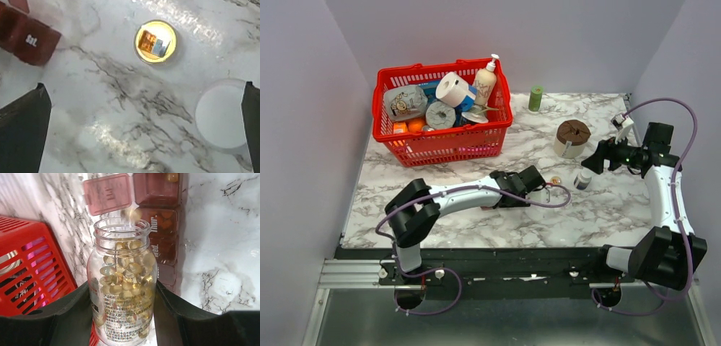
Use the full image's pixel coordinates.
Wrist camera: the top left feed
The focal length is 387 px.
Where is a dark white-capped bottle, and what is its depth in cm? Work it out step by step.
Position in the image: (222, 115)
Edge pixels: (219, 80), (221, 152)
Span in pixels = √((221 − 219)² + (152 − 80)²) = 72 px
True span ≈ 4.4 cm
Distance from the camera = focal length × true span ÷ span in pixels = 387 × 4.4 ÷ 72 = 23.7 cm
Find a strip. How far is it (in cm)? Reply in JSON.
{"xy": [16, 29], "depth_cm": 36.5}
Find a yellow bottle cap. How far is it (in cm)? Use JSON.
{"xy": [155, 42], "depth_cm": 33.2}
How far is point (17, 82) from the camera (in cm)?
38.2
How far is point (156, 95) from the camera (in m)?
0.339
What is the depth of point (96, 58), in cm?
36.1
